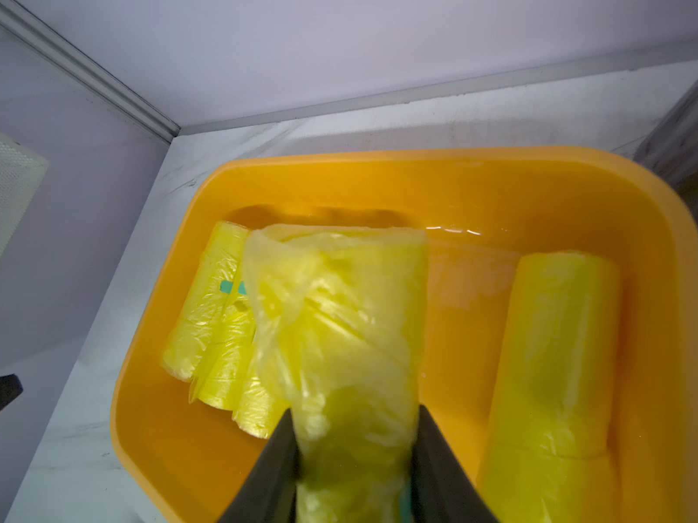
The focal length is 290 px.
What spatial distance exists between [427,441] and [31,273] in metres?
0.615

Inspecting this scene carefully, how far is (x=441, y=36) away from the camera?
26.8 centimetres

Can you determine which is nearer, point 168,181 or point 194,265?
point 194,265

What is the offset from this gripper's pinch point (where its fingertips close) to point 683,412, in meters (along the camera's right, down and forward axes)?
(0.113, 0.000, 0.004)

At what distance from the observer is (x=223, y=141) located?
1.448ft

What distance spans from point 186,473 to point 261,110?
0.419 m

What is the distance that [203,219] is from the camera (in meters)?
0.302

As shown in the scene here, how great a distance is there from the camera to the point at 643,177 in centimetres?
12.5

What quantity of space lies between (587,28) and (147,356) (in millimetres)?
455

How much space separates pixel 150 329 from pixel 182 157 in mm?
320

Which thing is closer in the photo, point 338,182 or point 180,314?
point 338,182

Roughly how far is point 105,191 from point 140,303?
0.224m

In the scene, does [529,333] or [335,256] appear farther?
[529,333]

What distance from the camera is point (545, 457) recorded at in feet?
0.419

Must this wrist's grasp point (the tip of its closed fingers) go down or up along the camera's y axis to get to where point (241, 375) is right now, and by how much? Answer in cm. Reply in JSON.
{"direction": "down", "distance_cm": 3.2}

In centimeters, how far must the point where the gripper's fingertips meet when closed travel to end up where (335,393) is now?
3.3

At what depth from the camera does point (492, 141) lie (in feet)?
0.791

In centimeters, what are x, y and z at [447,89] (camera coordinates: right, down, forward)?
(9.9, -16.1, 29.0)

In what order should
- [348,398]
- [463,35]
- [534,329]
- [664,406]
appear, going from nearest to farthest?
[348,398] < [664,406] < [534,329] < [463,35]

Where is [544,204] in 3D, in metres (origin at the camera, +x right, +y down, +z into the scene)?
(0.114, -0.031, 0.170)

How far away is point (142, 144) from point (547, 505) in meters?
0.681

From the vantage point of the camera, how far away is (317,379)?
0.072 meters

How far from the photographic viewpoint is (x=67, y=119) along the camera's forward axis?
45.2 centimetres

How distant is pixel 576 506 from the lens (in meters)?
0.117

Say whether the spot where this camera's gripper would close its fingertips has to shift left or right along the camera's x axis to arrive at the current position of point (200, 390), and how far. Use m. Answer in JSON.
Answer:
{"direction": "left", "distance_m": 0.122}

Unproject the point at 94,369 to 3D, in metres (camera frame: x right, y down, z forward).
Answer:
(-0.355, 0.141, 0.417)

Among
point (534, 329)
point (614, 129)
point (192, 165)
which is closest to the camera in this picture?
point (534, 329)
